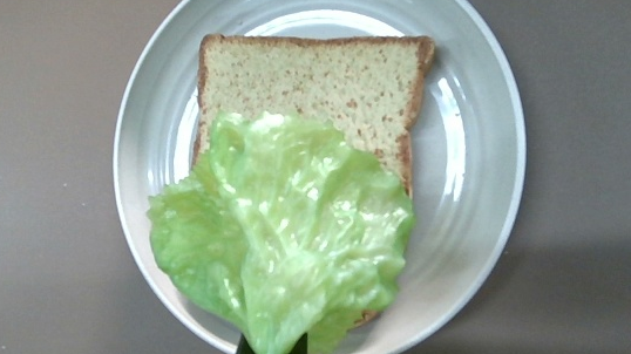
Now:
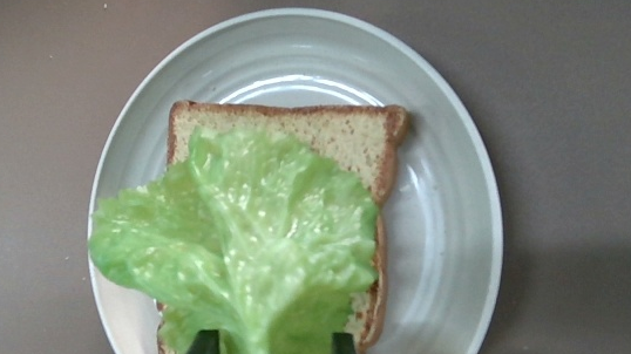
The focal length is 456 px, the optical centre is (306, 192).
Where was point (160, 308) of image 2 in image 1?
hidden
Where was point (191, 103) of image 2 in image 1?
[223, 36]
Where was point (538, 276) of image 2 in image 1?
[548, 195]
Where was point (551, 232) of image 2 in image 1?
[561, 156]
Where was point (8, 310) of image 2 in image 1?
[16, 248]
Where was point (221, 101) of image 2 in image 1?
[248, 34]
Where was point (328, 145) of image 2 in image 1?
[362, 73]
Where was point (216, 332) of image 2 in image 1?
moved
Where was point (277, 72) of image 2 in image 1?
[306, 5]
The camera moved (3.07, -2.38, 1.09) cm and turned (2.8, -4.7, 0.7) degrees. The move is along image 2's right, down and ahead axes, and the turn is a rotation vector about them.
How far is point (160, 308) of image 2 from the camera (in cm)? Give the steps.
In image 1: hidden, so can't triangulate
Depth by eye ≈ 22.2 cm
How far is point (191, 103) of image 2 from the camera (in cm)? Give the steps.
In image 1: (223, 36)
Lens distortion: small
Without the rotation = (223, 36) rotated by (-2.8, 4.7, -0.7) degrees = (260, 63)
Parallax in x = 260 - 191 = 69 px
Pixels from centre = 260 - 306 = -46 px
Depth = (focal length · move right - pixels from centre · move ahead) / parallax = (456 · 3.07 - (-46) · 1.09) / 69 = (1399.92 - (-50.14)) / 69 = 1450.06 / 69 = 21.0 cm
